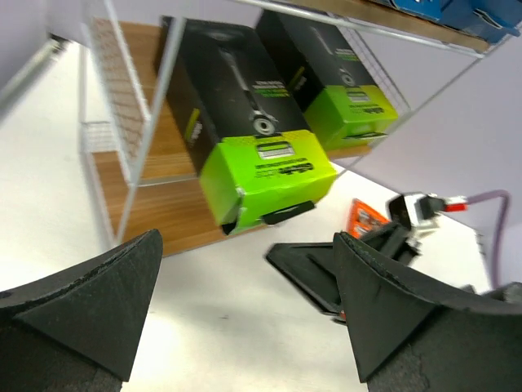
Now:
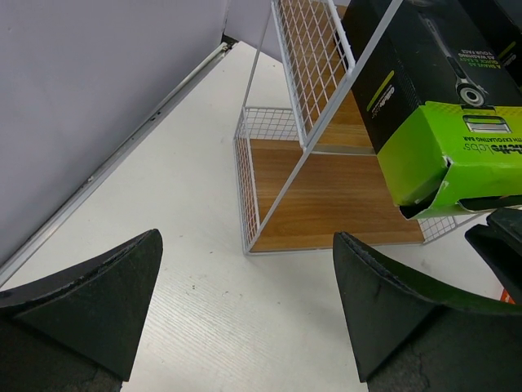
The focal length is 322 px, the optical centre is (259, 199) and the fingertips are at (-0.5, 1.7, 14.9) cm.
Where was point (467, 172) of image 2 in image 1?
[259, 197]
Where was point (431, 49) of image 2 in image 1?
[229, 84]
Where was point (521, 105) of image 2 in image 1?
[303, 128]
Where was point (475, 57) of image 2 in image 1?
[268, 88]
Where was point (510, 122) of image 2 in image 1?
[294, 144]
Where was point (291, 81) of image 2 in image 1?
[112, 114]
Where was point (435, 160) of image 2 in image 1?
[233, 190]
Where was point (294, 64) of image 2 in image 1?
[113, 98]
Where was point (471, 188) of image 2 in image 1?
[266, 206]
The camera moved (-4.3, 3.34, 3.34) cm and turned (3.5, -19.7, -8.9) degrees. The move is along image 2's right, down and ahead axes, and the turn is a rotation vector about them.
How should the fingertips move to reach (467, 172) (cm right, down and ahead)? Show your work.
Match in image 1: (259, 197)
Lens distortion: small
With the camera's turn undone = (259, 197) rotated by (-3.5, 19.7, 8.9) degrees = (373, 226)
Disparity in x = 373 - 467 = -94 px
Pixels from centre = 373 - 259 = 114 px
Depth = (focal length * move right - pixels from centre * move ahead) / disparity = (322 * (-4.3) - 114 * 3.34) / (-94) = (-1384.6 - 380.76) / (-94) = -1765.36 / (-94) = 18.8 cm
Right of the camera: about 12.4 cm
Down from the camera: about -1.6 cm
Offset = (right, down, depth) - fingertips = (12.4, -1.6, 18.8) - (-0.5, 1.7, 14.9) = (12.9, -3.3, 3.9) cm
Between the fingers? no
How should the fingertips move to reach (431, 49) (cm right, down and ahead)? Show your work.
Match in image 1: (229, 84)
Lens distortion: small
With the camera's turn undone = (229, 84) rotated by (-3.5, 19.7, 8.9) degrees = (358, 108)
Disparity in x = 358 - 431 = -73 px
Pixels from centre = 358 - 259 = 99 px
Depth = (focal length * move right - pixels from centre * move ahead) / disparity = (322 * (-4.3) - 99 * 3.34) / (-73) = (-1384.6 - 330.66) / (-73) = -1715.26 / (-73) = 23.5 cm
Right of the camera: about 12.8 cm
Down from the camera: about -11.1 cm
Offset = (right, down, depth) - fingertips = (12.8, -11.1, 23.5) - (-0.5, 1.7, 14.9) = (13.3, -12.8, 8.6) cm
Between the fingers? no
